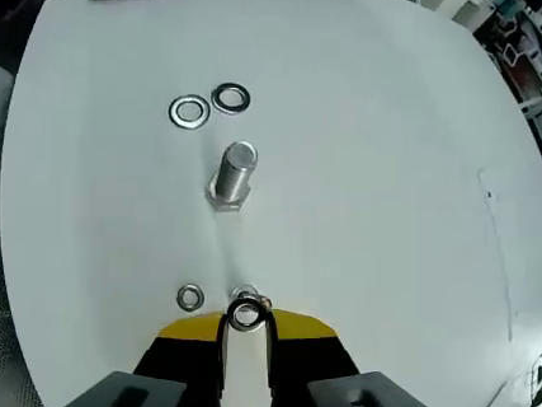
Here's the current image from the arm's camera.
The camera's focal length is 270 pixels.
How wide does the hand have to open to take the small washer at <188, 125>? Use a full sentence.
To grasp the small washer at <188, 125>, the gripper must open about 3.5 cm.
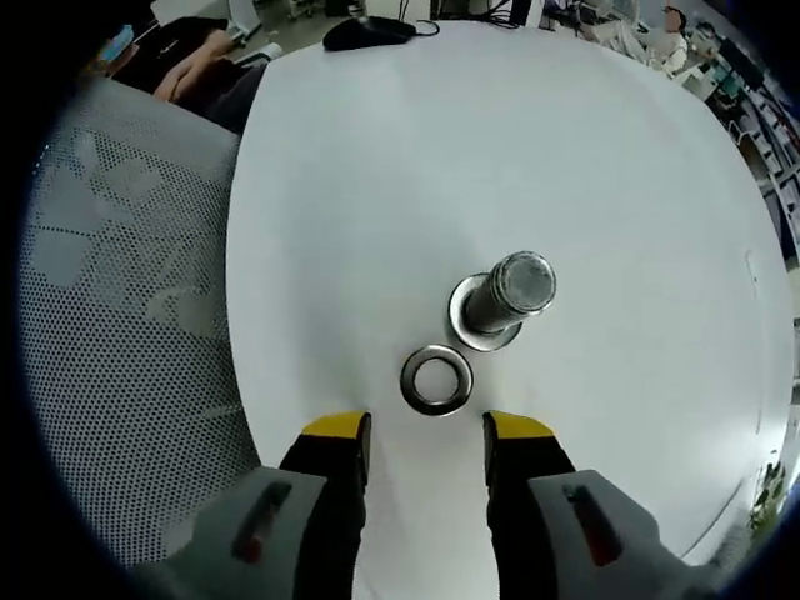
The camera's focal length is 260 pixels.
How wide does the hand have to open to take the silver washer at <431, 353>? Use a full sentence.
To grasp the silver washer at <431, 353>, the gripper must open about 3.3 cm.
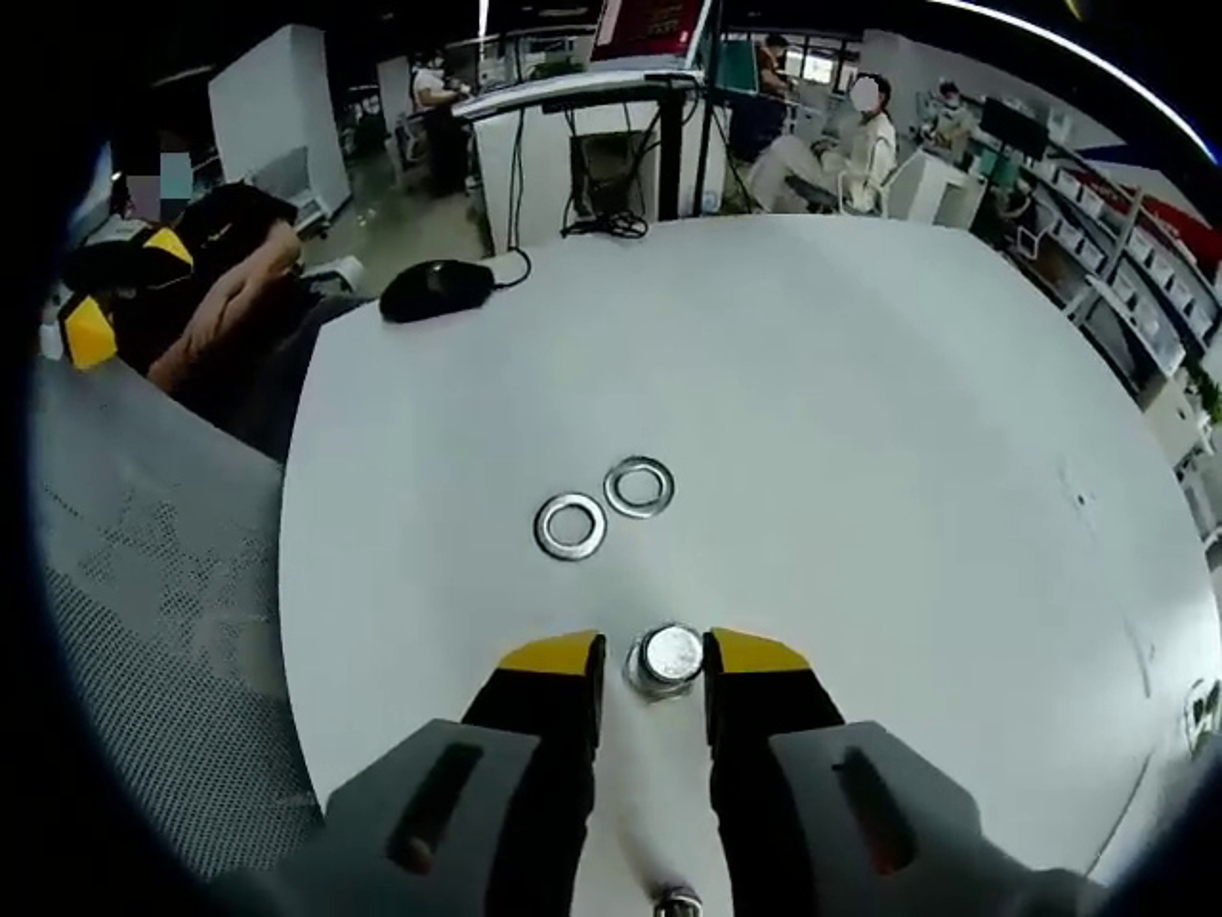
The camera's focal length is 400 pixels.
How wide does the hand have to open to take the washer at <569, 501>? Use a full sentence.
To grasp the washer at <569, 501>, the gripper must open about 3.4 cm.
